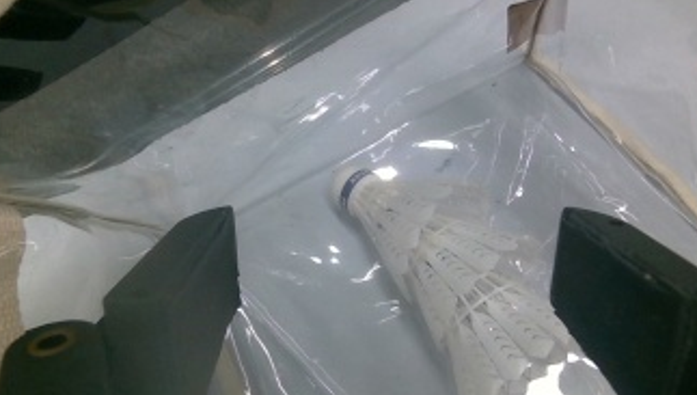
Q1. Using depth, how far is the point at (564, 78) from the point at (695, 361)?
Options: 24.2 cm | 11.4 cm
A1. 24.2 cm

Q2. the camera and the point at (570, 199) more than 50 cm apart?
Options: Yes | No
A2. No

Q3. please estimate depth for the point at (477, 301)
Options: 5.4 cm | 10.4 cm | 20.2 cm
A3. 20.2 cm

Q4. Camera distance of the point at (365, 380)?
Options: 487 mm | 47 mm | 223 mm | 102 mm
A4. 223 mm

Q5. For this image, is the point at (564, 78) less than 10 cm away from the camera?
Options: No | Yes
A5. No

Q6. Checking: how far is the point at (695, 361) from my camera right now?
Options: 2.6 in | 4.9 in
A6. 2.6 in

